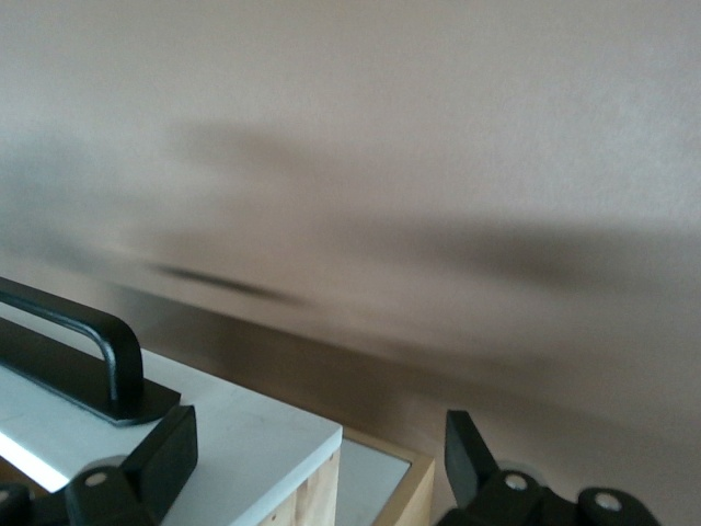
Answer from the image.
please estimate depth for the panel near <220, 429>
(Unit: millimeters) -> 168mm
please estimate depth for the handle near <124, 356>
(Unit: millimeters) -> 168mm
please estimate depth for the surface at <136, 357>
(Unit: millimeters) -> 173mm
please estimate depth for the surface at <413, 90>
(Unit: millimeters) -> 253mm
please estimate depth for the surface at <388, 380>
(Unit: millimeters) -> 291mm
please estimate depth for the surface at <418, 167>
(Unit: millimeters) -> 259mm
